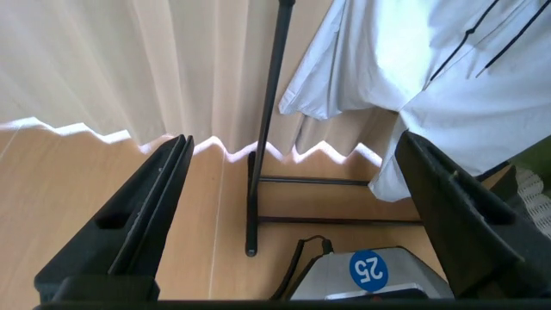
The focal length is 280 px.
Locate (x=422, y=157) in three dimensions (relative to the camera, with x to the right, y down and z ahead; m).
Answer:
(0.067, 0.002, 0.130)

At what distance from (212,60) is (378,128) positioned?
674mm

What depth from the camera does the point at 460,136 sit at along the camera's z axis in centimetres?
54.4

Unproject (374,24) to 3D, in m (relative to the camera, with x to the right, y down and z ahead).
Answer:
(0.198, -0.260, 0.569)

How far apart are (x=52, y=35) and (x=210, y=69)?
1.449ft

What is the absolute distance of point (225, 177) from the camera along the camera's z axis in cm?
117.0

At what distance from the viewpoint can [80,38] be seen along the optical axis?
78.6 centimetres

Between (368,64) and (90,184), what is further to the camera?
(90,184)

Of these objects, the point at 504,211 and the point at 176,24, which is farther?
the point at 176,24

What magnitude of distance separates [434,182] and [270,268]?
987mm

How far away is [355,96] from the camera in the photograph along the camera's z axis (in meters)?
0.75

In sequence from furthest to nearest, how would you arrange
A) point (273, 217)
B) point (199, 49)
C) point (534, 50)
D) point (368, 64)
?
1. point (273, 217)
2. point (199, 49)
3. point (368, 64)
4. point (534, 50)

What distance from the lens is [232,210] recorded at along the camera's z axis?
3.629 feet

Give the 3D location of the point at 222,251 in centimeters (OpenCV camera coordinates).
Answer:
(-19.6, 35.9, 102.8)

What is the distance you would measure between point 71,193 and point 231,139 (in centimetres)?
65.2

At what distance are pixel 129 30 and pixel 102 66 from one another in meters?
0.15

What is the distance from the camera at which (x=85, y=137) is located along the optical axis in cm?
120.3

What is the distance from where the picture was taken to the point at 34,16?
74.0cm

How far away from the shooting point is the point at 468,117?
0.51m

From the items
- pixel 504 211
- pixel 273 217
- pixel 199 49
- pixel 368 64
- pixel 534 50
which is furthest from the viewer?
pixel 273 217

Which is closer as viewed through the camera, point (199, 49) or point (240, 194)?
point (199, 49)

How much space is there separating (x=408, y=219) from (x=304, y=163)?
1.604 feet

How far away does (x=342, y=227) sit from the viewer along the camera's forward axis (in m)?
1.10
